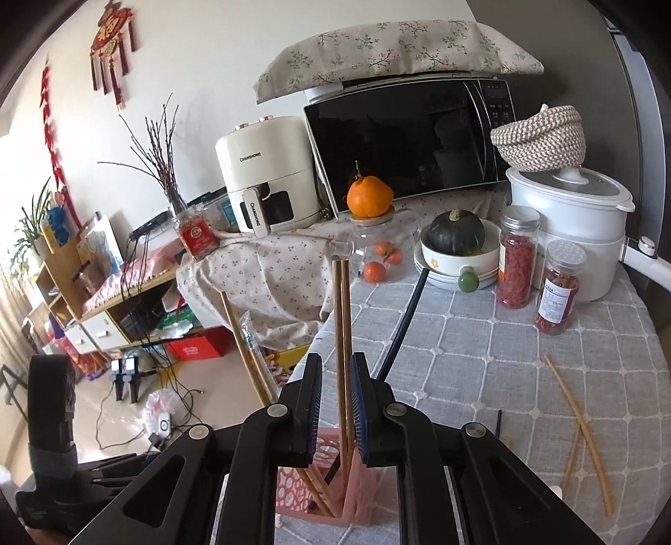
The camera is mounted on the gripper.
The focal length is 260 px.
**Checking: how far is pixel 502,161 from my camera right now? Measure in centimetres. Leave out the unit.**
41.5

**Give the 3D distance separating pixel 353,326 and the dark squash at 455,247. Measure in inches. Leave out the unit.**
8.1

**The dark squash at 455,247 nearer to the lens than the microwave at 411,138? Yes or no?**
Yes.

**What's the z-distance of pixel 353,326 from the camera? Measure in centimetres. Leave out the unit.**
41.1

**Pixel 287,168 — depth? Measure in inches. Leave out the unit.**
21.1

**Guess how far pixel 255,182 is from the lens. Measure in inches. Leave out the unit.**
21.0

